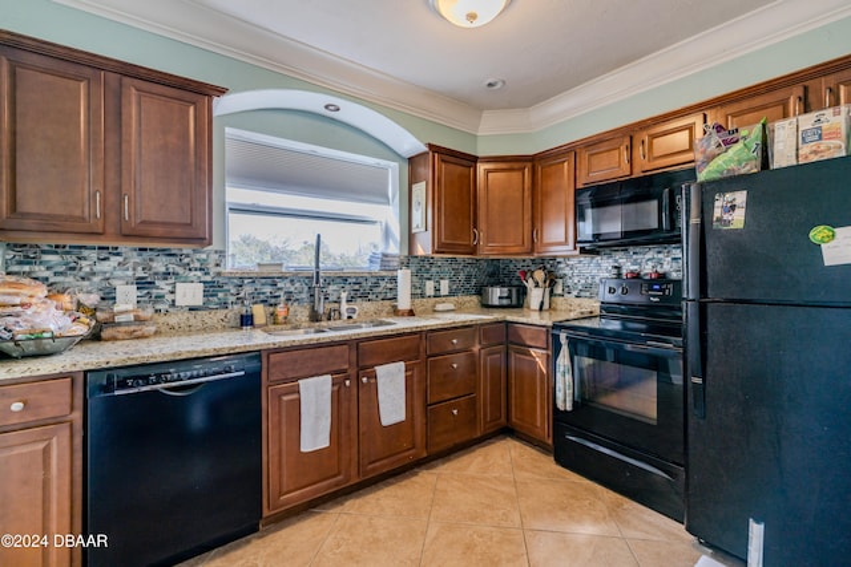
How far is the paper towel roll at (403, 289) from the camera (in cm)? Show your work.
Edge pixels: (404, 267), (404, 310)
True span ≈ 32.6 cm
Span in the image = 310 - 267 = 43 px
Focal length ≈ 370 px
Depth = focal length × true span / span in the image = 370 × 32.6 / 43 = 280.5 cm
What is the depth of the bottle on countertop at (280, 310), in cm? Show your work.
Edge pixels: (283, 296), (279, 324)
True span ≈ 18.3 cm
Span in the image = √((283 - 279)² + (324 - 296)²) = 28 px
Depth = focal length × true span / span in the image = 370 × 18.3 / 28 = 241.8 cm
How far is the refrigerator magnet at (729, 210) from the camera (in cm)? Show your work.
Edge pixels: (729, 191), (729, 229)
True span ≈ 15.6 cm
Span in the image = 229 - 191 = 38 px
Depth = focal length × true span / span in the image = 370 × 15.6 / 38 = 151.9 cm
